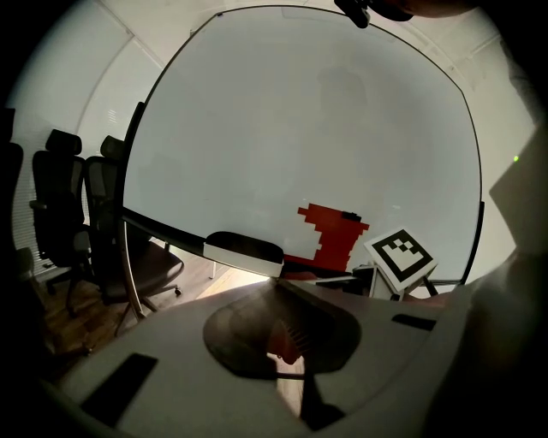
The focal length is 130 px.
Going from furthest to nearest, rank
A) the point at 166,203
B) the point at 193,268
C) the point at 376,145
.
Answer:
the point at 193,268, the point at 166,203, the point at 376,145

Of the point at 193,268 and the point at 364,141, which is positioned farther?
the point at 193,268

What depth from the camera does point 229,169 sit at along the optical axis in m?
0.196

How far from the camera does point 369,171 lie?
185 millimetres

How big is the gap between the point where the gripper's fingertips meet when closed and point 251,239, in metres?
0.110

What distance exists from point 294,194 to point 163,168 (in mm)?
260

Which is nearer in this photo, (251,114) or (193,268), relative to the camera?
(251,114)

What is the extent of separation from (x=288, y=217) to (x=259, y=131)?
0.149 meters

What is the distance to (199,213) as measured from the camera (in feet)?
0.678

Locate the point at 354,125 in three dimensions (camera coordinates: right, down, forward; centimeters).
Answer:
(14.0, -16.5, 17.8)

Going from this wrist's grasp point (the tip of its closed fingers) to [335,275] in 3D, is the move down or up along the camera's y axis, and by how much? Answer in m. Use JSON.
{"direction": "down", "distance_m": 0.050}

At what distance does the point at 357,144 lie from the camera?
18.1 centimetres

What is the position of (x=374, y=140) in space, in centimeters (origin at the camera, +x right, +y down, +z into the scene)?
(17.9, -14.0, 17.7)

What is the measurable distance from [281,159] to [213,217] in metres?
0.146

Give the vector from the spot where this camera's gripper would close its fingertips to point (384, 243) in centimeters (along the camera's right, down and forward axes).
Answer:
(13.9, -2.0, 3.2)

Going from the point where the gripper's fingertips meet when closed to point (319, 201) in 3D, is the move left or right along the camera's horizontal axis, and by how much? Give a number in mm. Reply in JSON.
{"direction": "right", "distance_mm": 63}

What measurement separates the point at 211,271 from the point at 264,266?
46.76 inches

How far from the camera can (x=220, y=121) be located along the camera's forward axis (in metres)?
0.187

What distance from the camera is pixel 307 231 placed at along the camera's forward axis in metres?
0.203

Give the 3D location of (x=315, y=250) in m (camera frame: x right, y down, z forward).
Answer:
(0.068, 0.053, 0.205)

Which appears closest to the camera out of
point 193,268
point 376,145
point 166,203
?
point 376,145

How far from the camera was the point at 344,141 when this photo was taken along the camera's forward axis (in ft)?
0.600

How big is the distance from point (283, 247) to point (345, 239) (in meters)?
0.105

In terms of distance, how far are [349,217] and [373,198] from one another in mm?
57

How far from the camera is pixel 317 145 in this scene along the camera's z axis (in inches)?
7.36

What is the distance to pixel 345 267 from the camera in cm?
20.6

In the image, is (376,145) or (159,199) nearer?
(376,145)
